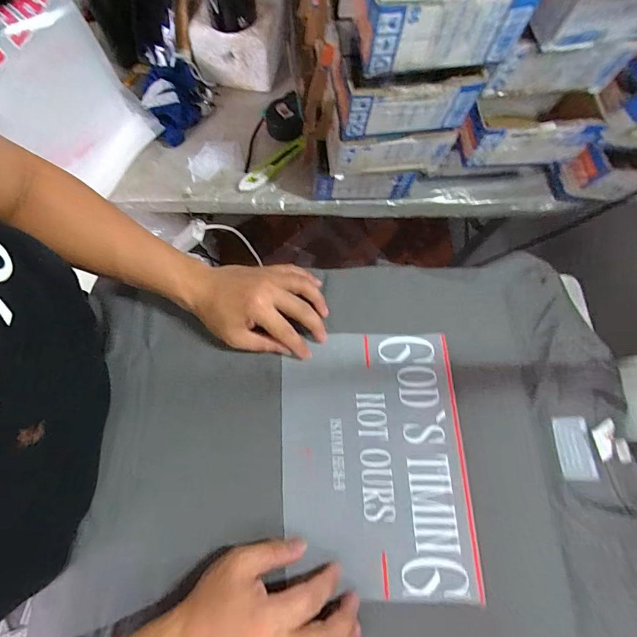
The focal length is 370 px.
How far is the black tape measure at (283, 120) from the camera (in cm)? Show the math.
Endpoints: (287, 92), (287, 142)
Real span ~ 9.1 cm
Apparent span = 142 - 92 = 50 px
Depth = focal length * real span / apparent span = 370 * 9.1 / 50 = 67.3 cm
